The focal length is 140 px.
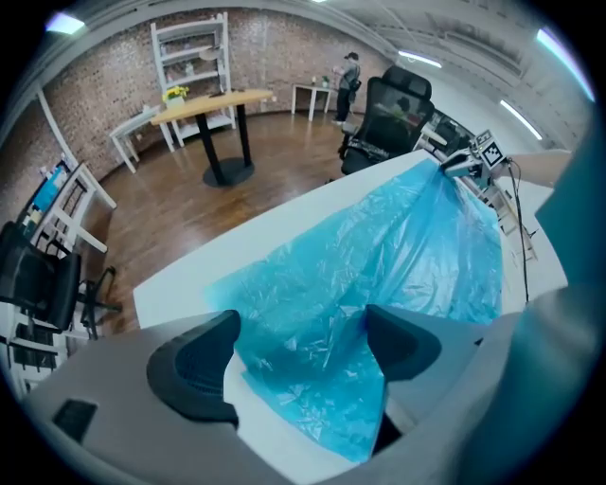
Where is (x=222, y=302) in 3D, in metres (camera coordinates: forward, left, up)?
(0.102, 0.063, -0.052)

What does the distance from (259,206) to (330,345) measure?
1.176 meters

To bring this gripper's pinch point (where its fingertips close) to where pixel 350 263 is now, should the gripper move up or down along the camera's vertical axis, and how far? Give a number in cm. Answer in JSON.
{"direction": "up", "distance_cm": 3.0}

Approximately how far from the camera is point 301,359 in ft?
0.277

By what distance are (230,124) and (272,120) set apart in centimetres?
82.4

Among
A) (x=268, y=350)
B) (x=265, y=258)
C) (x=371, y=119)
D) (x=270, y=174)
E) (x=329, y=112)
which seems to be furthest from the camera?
(x=329, y=112)

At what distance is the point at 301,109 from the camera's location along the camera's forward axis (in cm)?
292.6

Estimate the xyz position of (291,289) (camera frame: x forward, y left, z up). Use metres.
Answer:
(0.112, 0.007, -0.041)

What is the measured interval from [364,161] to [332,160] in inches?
36.73

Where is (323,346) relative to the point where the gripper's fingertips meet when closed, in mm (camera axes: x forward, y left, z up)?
(-19, -10, -27)

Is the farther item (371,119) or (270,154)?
(270,154)

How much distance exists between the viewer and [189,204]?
43.61 inches

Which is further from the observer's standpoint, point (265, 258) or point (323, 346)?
point (265, 258)

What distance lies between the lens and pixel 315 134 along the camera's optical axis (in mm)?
2136

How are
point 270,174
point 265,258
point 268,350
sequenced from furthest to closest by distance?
point 270,174 > point 265,258 > point 268,350

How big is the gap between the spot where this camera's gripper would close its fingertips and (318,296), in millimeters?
10

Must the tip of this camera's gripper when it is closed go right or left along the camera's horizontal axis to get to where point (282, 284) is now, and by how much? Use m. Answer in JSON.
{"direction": "left", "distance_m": 0.022}

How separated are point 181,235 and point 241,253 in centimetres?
120.8

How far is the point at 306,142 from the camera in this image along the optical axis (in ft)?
6.219

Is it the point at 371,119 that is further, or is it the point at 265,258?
the point at 371,119

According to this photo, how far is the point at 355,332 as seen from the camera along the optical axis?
0.103m

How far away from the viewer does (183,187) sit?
121.4 cm

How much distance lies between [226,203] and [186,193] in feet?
1.690

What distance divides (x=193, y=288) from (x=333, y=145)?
2.450m

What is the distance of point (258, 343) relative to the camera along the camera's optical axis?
0.088 meters

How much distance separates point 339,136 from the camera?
2205 millimetres

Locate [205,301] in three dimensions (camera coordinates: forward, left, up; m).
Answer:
(0.100, 0.077, -0.052)
